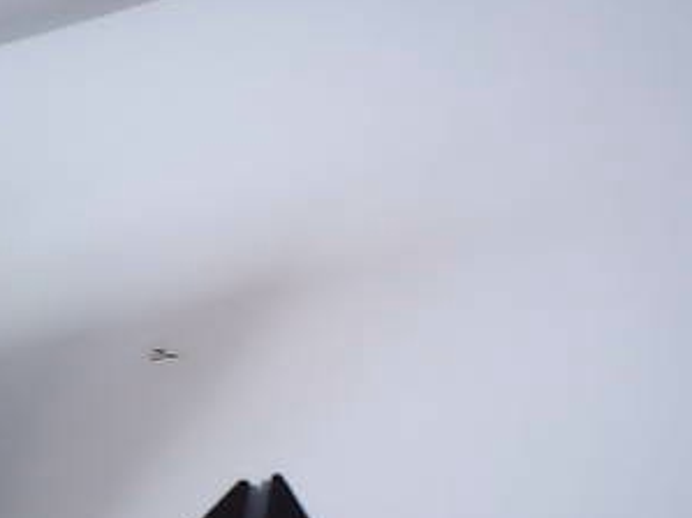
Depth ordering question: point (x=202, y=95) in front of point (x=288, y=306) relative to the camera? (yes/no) No.
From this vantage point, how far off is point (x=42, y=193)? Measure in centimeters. 40.9cm.
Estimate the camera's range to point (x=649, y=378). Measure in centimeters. Somewhere near 24.6cm.
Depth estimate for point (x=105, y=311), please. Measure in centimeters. It's 33.0cm away.
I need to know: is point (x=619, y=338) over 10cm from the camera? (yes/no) Yes.
